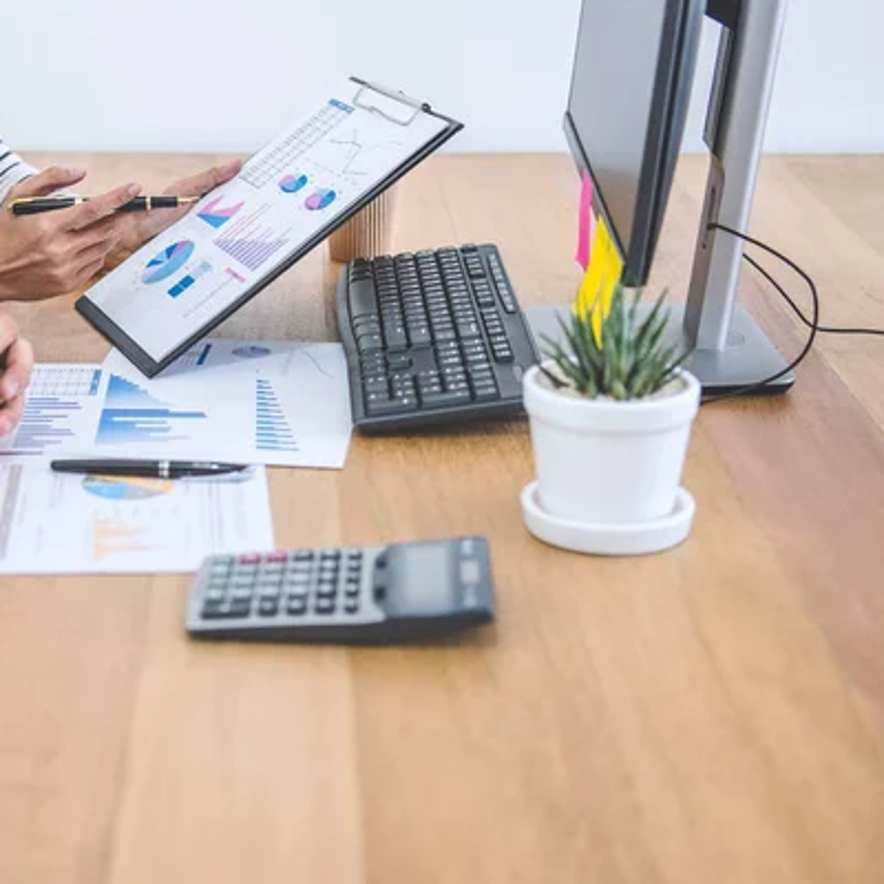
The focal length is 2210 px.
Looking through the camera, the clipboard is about 1.75 meters away.
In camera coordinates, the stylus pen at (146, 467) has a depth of 1.52 meters.
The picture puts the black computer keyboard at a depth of 1.67 meters.
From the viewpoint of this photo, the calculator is 1.34 meters away.
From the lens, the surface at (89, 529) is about 1.45 meters away.
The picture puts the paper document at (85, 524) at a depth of 1.46 meters.
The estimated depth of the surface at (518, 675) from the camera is 1.30 meters.
